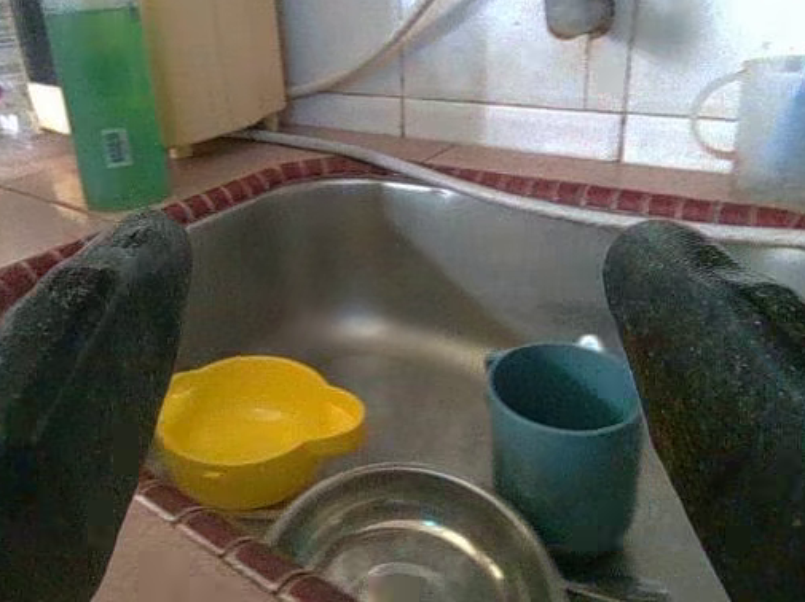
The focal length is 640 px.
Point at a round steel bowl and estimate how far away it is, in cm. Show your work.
Position in the image: (416, 540)
Edges: (268, 532), (533, 532)
Span in pixels = 533 - 268 = 265 px
Actual span ≈ 13.6 cm
Distance from the camera = focal length · actual span / span in pixels = 640 · 13.6 / 265 = 32.8 cm
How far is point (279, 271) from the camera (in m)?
0.506
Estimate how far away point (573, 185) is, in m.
0.432
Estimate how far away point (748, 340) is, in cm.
6.9
